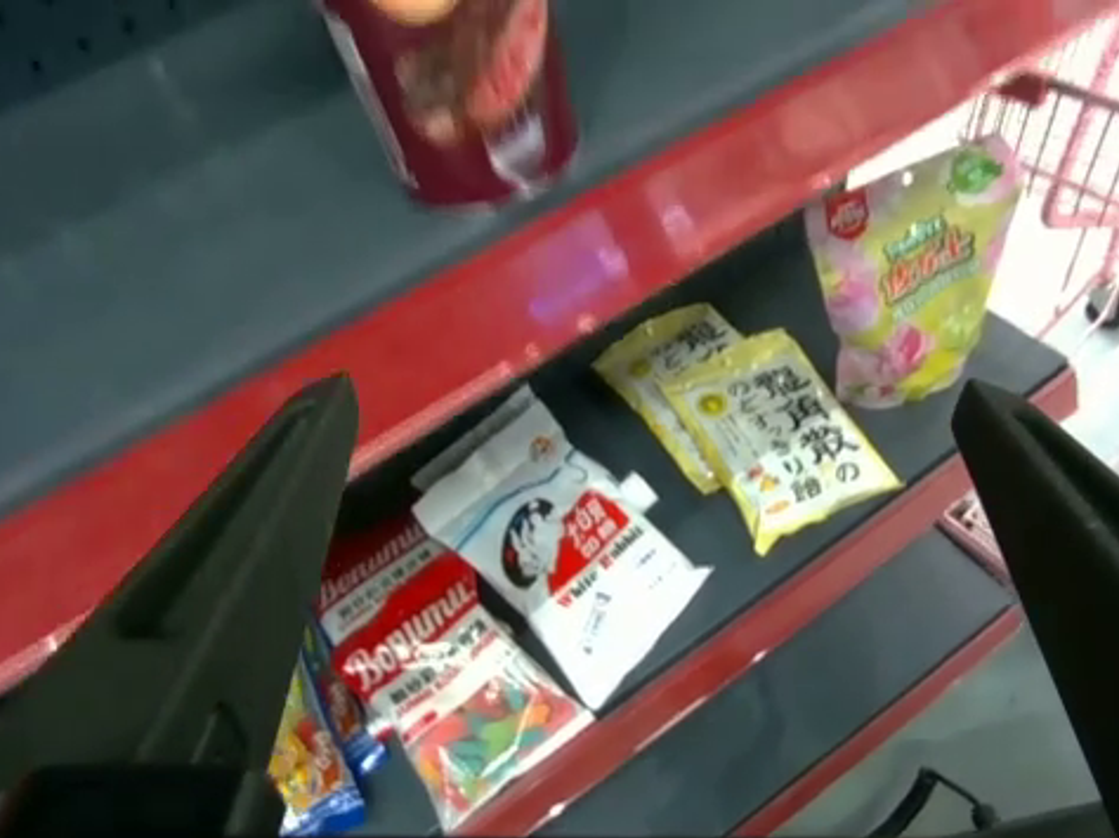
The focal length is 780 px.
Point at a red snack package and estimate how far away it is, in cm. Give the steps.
Position in the image: (480, 716)
Endpoints: (385, 600), (518, 774)
Size in pixels = sqrt((518 - 385)^2 + (774 - 600)^2) = 219 px
Real size ≈ 16.4 cm
Distance from the camera = focal length * real size / size in pixels = 780 * 16.4 / 219 = 58.4 cm
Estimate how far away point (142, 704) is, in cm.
7.0
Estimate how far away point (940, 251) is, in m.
0.59
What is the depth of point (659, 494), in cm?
66.2
